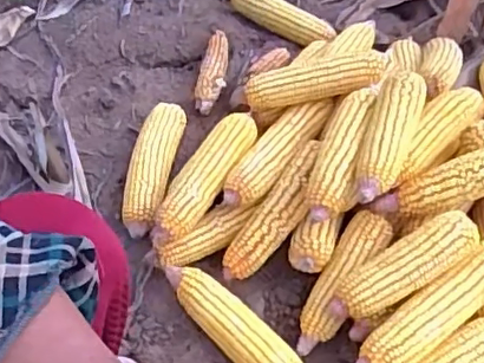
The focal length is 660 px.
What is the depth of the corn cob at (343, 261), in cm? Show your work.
Opposite edges: (379, 214), (299, 353)
True span ≈ 18.6 cm
Span in the image = √((379 - 299)² + (353 - 214)²) = 160 px
Distance from the camera = focal length · true span / span in the image = 660 · 18.6 / 160 = 76.7 cm
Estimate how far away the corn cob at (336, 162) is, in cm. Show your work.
Opposite edges: (353, 91), (319, 220)
True span ≈ 16.0 cm
Span in the image = √((353 - 319)² + (220 - 91)²) = 133 px
Distance from the camera = focal length · true span / span in the image = 660 · 16.0 / 133 = 79.4 cm
